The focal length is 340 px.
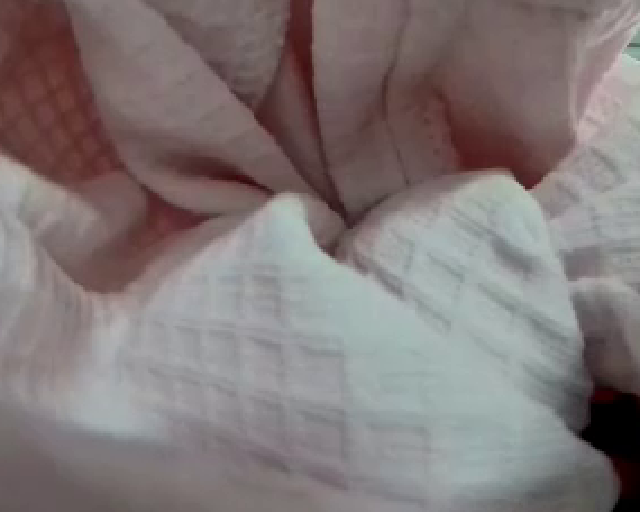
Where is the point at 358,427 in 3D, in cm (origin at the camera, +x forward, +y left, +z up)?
(6.4, -0.7, -3.4)

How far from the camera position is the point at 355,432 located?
6.4 centimetres

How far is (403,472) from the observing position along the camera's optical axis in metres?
0.061

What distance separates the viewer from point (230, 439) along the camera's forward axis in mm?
72

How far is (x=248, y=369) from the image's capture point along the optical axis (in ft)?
0.237

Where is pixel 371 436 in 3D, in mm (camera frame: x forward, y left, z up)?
(63, -9, -36)

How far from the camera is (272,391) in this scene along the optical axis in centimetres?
6.9

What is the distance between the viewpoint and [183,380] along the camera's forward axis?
77 mm

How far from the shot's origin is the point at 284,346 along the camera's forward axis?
7.1 centimetres

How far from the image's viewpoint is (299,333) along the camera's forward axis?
7.1 cm

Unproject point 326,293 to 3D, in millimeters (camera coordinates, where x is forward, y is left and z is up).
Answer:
(74, -1, -8)

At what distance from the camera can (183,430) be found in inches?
2.98
